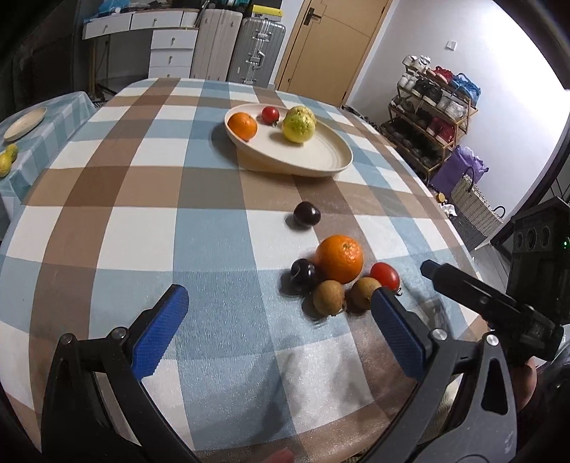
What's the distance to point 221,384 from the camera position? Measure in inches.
Roughly 4.2 inches.

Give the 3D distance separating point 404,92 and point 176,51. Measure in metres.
About 1.951 metres.

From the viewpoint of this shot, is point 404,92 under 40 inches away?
No.

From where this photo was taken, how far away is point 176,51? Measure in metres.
I'd say 1.124 metres.

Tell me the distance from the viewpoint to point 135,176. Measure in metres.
Around 0.194 metres.

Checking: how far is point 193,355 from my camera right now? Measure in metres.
About 0.114 metres.

